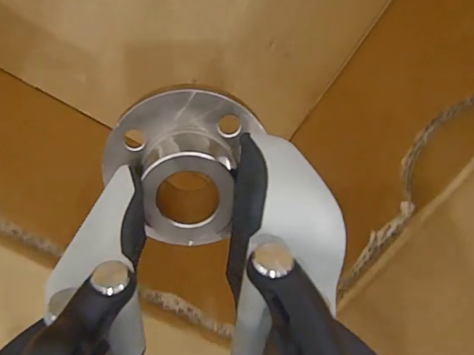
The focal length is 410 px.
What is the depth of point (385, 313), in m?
0.16
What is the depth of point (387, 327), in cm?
15.6
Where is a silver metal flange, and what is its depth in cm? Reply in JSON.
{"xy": [185, 192], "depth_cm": 13.0}
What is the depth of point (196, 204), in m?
0.13
